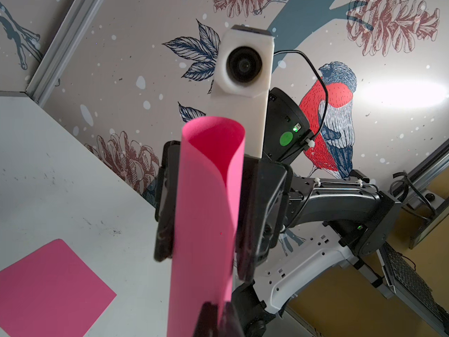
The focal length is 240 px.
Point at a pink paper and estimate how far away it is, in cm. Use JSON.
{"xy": [46, 299], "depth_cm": 34.9}
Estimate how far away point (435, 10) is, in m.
0.606
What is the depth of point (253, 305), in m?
0.476
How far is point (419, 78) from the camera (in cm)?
65.2
